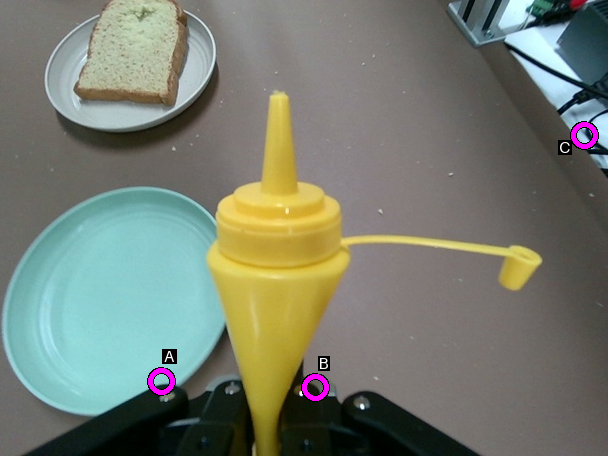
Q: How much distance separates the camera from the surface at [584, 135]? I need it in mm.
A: approximately 403 millimeters
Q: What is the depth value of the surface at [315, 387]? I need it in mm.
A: approximately 120 millimeters
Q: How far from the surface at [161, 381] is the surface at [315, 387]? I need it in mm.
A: approximately 228 millimeters
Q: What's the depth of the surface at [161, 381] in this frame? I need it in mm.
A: approximately 299 millimeters
